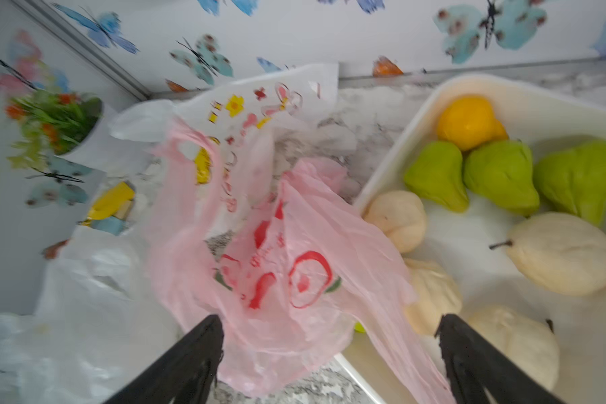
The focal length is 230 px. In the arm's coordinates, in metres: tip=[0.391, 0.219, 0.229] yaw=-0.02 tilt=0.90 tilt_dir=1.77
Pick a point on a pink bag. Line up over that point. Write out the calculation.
Pink bag: at (310, 272)
Spot straight below the gripper: (359, 318)
Offset right in the image ≈ -0.043 m
Offset up in the image ≈ 0.035 m
Image right, in the arm's axes = (cos(yaw), sin(yaw)) = (cos(-0.02), sin(-0.02)) = (1.000, -0.020)
Image up, in the arm's axes = (-sin(yaw), cos(yaw)) = (0.020, 1.000)
Move = offset right * image right + offset up * image up = -0.043 * (1.000, -0.020) + 0.035 * (0.020, 1.000) = (-0.042, 0.036) m
Goal = tip + move = (0.391, 0.219) + (-0.042, 0.036) = (0.349, 0.255) m
Distance to move = sqrt((-0.042)^2 + 0.036^2) = 0.055 m
Lined up already (within 0.02 m)? 0.055 >= 0.02, so no
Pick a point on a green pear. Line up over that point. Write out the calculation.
Green pear: at (434, 175)
Spot straight below the gripper: (359, 318)
Offset right in the image ≈ 0.089 m
Offset up in the image ≈ 0.143 m
Image right, in the arm's axes = (cos(yaw), sin(yaw)) = (cos(-0.02), sin(-0.02)) = (1.000, -0.020)
Image up, in the arm's axes = (-sin(yaw), cos(yaw)) = (0.020, 1.000)
Move = offset right * image right + offset up * image up = 0.089 * (1.000, -0.020) + 0.143 * (0.020, 1.000) = (0.092, 0.141) m
Goal = tip + move = (0.391, 0.219) + (0.092, 0.141) = (0.483, 0.360) m
Distance to move = sqrt(0.092^2 + 0.141^2) = 0.168 m
Lined up already (within 0.02 m)? 0.168 >= 0.02, so no
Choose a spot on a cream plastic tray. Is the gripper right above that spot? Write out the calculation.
Cream plastic tray: at (586, 375)
Spot straight below the gripper: (359, 318)
Offset right in the image ≈ 0.193 m
Offset up in the image ≈ -0.042 m
Image right, in the arm's axes = (cos(yaw), sin(yaw)) = (cos(-0.02), sin(-0.02)) = (1.000, -0.020)
Image up, in the arm's axes = (-sin(yaw), cos(yaw)) = (0.020, 1.000)
Move = offset right * image right + offset up * image up = 0.193 * (1.000, -0.020) + (-0.042) * (0.020, 1.000) = (0.192, -0.046) m
Goal = tip + move = (0.391, 0.219) + (0.192, -0.046) = (0.583, 0.173) m
Distance to move = sqrt(0.192^2 + (-0.046)^2) = 0.197 m
Lined up (within 0.02 m)? 0.197 >= 0.02, so no
